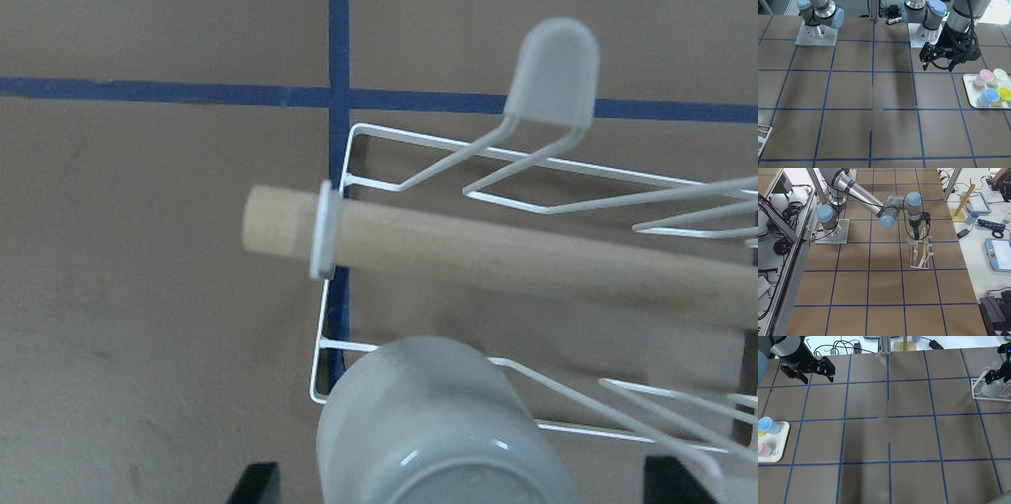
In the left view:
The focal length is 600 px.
gripper-frame offset to the wooden rod at pixel (541,258)? Reply in plain English.
Should be 1.4 cm to the right, 6.2 cm up and 3.4 cm back.
How far am I from the IKEA cup at pixel (442,471), measured at the fingertips? Reply in plain English.
approx 3.1 cm
